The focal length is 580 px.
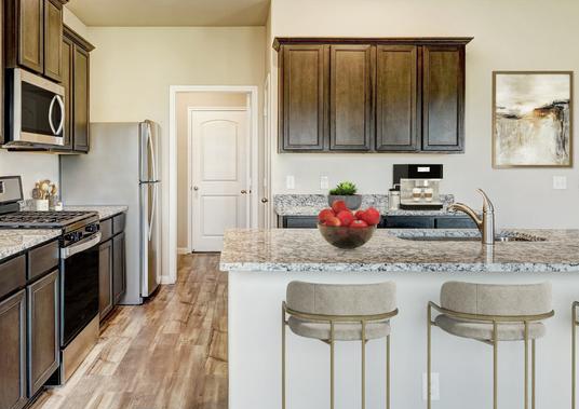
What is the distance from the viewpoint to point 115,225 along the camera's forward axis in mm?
4646

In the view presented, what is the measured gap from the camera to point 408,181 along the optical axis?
499 centimetres

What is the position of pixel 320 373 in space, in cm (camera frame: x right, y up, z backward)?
(12, -70, -240)

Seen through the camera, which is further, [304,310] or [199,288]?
[199,288]

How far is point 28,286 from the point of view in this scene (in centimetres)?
271

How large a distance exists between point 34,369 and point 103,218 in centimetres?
168

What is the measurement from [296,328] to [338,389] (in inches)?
17.2

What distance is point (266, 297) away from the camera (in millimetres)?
2379

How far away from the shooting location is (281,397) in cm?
240

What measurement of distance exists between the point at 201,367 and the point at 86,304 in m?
0.86

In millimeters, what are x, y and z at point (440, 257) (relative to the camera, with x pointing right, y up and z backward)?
(584, -205, -2291)

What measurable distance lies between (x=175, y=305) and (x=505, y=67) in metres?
3.52

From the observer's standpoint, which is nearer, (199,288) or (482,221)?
(482,221)

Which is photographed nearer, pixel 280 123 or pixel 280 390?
pixel 280 390

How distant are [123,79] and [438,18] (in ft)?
10.0

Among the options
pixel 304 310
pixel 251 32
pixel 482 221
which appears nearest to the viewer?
pixel 304 310

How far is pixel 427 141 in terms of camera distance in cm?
477

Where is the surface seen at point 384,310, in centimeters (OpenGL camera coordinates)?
(34, -38, -210)

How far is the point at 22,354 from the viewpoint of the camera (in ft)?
8.67

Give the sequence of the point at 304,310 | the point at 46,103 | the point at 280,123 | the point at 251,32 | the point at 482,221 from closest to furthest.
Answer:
1. the point at 304,310
2. the point at 482,221
3. the point at 46,103
4. the point at 280,123
5. the point at 251,32

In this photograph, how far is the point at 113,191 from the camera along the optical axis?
501 cm

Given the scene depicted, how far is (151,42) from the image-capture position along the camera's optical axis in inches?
226

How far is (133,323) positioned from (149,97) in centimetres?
240
